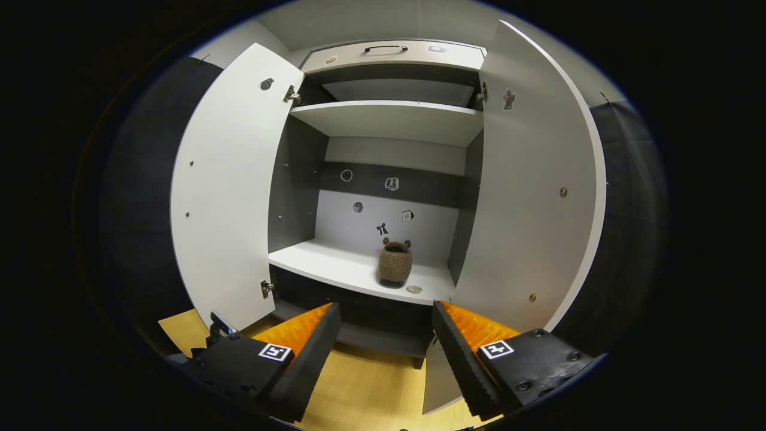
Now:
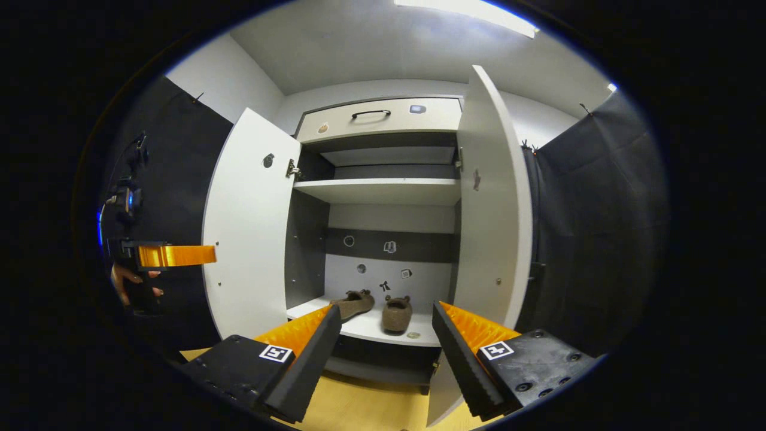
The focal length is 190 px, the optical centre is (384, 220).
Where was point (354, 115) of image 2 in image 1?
[367, 48]
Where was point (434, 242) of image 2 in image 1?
[441, 182]
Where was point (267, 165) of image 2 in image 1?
[264, 88]
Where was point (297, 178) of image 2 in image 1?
[295, 104]
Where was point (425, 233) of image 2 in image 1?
[432, 173]
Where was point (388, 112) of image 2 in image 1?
[404, 48]
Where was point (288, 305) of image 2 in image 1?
[271, 248]
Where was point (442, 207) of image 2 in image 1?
[453, 147]
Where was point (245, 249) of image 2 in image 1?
[226, 174]
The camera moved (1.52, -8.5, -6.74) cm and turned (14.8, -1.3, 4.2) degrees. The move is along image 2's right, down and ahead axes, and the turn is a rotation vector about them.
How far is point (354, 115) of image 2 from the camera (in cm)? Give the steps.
Match in image 1: (367, 48)
Lens distortion: too large to triangulate
Depth: about 50.2 cm
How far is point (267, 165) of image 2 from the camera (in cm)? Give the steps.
Match in image 1: (264, 88)
Lens distortion: too large to triangulate
Depth: about 41.5 cm
